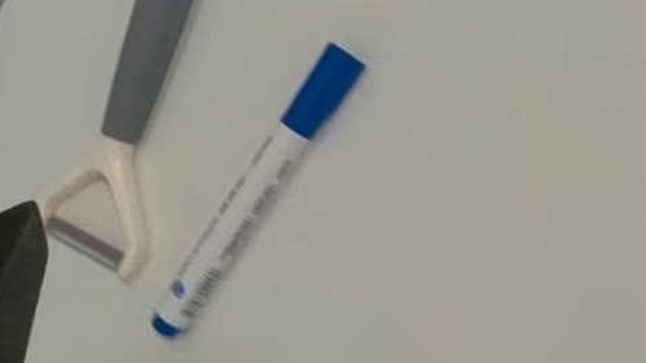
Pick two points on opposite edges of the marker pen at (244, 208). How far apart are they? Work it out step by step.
Actual size ≈ 14.7 cm
Opposite edges: (161, 335), (348, 53)
Apparent size = √((348 − 161)² + (335 − 53)²) = 338 px
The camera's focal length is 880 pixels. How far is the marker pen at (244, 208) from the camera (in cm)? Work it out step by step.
Distance from the camera = focal length × actual size ÷ apparent size = 880 × 14.7 ÷ 338 = 38.3 cm
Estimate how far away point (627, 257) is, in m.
0.32
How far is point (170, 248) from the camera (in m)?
0.41
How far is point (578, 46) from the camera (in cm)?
32.5
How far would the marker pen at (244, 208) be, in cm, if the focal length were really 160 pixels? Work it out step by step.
Distance from the camera = focal length × actual size ÷ apparent size = 160 × 14.7 ÷ 338 = 7.0 cm
